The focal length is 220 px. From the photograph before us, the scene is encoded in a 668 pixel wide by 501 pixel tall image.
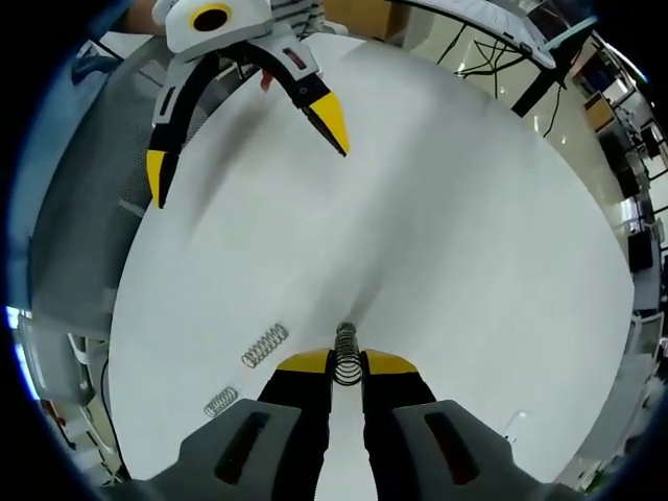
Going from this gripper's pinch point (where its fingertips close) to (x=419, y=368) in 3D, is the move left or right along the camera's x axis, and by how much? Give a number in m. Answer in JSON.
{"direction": "right", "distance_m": 0.069}

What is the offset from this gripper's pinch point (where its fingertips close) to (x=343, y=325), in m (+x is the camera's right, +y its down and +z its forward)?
(-0.003, -0.001, 0.061)

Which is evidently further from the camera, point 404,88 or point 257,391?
point 404,88

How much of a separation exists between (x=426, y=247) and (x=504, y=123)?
0.891 feet

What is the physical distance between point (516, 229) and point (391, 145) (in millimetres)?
179

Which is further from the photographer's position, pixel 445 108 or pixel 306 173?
pixel 445 108

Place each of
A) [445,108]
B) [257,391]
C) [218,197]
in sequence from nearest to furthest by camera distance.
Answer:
[257,391], [218,197], [445,108]

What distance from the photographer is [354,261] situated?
7.75 inches

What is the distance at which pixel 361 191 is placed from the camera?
20.7 centimetres

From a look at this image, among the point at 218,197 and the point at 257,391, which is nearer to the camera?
the point at 257,391

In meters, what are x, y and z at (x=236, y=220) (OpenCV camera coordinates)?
(-0.106, -0.034, 0.201)

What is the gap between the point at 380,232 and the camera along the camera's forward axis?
0.201m

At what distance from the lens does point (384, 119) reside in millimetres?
223

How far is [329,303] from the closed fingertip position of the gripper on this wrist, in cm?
7.0

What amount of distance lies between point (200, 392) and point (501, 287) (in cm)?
35.1

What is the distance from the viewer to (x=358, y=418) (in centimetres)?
17.3

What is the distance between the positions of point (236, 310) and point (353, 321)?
110 millimetres

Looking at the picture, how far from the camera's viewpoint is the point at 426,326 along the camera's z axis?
189mm

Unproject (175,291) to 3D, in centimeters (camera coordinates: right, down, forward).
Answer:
(-18.1, 4.0, 18.8)

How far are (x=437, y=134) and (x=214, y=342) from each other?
1.116 ft

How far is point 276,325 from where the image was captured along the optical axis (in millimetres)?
187

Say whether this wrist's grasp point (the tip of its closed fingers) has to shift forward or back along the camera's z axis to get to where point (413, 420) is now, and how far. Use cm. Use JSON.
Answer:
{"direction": "back", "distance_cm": 7.6}

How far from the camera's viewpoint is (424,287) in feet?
0.637

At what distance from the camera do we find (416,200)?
0.207m

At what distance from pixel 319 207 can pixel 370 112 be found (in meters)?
0.139

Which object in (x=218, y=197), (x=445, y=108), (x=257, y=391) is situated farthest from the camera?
(x=445, y=108)

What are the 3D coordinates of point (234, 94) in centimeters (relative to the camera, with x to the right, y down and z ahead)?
(-15.8, -23.5, 23.1)
